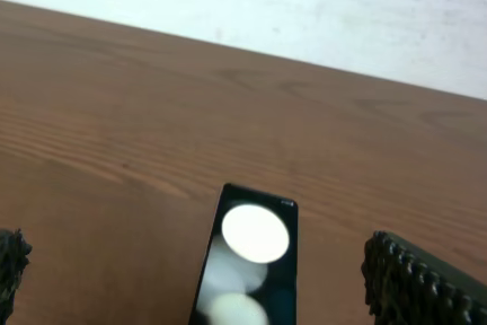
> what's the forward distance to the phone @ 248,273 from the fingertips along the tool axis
About 0.121 meters
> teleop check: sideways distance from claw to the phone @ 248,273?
0.038 meters right
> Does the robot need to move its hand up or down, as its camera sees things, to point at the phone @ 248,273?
Down
